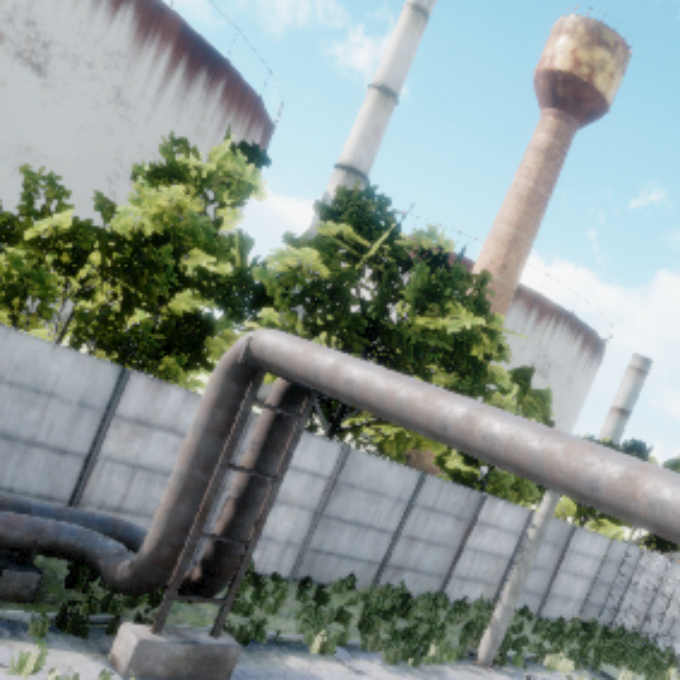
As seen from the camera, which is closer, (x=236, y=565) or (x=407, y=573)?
(x=236, y=565)

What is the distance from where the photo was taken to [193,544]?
11.5 m

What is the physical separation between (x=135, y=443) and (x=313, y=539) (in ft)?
17.6

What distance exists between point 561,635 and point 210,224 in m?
16.1

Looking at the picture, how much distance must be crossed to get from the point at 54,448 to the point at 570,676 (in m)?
13.7

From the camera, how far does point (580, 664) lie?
20542 millimetres

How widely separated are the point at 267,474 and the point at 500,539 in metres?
14.3

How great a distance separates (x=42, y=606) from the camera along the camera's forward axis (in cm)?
1262

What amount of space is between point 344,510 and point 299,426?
27.2 feet

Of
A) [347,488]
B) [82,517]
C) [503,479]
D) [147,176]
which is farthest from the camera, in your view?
[503,479]

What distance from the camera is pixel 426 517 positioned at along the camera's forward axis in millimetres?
21685

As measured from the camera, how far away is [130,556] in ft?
40.8

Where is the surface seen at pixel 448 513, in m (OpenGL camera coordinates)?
(3.22, -5.16, -22.17)

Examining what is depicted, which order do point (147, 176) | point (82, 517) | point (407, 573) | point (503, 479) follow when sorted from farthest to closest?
point (503, 479), point (147, 176), point (407, 573), point (82, 517)

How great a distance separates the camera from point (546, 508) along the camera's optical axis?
17908 mm

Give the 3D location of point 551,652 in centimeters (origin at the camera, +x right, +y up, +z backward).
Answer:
(615, -916, -2075)

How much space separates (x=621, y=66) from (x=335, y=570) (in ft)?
207

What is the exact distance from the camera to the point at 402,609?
1968cm

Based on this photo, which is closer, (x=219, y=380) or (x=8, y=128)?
(x=219, y=380)

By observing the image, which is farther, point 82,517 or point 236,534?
point 82,517

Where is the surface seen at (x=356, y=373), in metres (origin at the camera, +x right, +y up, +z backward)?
(0.25, -0.46, -9.59)

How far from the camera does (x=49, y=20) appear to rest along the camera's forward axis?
243ft

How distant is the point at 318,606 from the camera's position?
1691 cm
